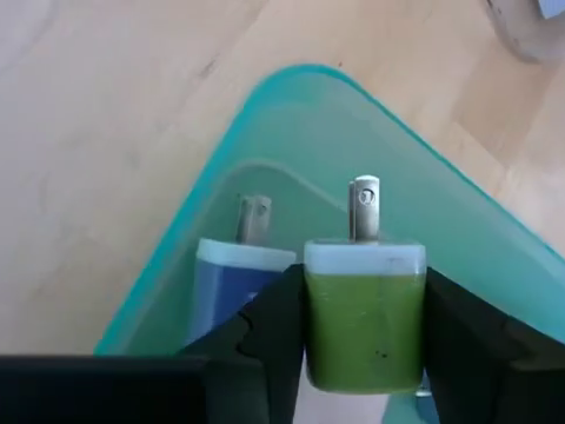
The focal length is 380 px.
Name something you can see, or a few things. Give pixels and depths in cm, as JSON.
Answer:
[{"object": "blue plug", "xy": [231, 283], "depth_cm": 12.1}, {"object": "light green plug", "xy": [365, 309], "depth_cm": 8.3}]

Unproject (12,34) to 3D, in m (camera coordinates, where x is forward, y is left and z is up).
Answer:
(0.131, 0.085, 0.056)

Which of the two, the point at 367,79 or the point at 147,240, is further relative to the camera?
the point at 367,79

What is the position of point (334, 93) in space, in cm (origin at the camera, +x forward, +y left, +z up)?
(16.6, -2.3, 5.2)

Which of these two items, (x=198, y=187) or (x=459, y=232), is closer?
(x=198, y=187)

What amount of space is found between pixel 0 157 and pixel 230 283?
3.23 inches

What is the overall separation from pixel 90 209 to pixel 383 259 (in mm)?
102

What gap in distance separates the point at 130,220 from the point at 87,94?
0.045 m

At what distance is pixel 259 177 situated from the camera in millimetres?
153

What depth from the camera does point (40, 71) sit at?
0.435ft

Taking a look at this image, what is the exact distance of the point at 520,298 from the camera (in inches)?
7.69

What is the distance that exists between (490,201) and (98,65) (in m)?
0.187

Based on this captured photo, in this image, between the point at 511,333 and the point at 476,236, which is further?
the point at 476,236

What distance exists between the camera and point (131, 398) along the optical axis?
0.038m

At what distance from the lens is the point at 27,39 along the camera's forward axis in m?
0.132

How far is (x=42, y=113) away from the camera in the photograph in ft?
0.434

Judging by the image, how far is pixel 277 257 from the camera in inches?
4.80

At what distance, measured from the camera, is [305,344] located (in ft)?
0.293
